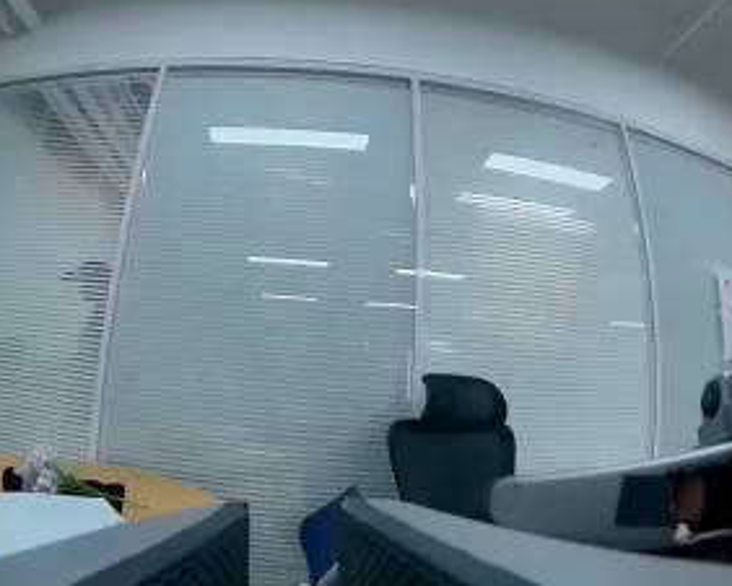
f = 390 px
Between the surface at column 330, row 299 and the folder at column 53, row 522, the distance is 1.05 m.
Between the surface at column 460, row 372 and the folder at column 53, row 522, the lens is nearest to the folder at column 53, row 522.
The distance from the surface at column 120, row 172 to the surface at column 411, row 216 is 1.17 m.
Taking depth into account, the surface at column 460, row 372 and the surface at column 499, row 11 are 1.92 m apart.
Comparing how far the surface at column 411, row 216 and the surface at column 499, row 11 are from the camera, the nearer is the surface at column 411, row 216.
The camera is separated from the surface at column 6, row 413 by 1.04 m.
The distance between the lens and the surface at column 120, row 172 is 1.34 m.
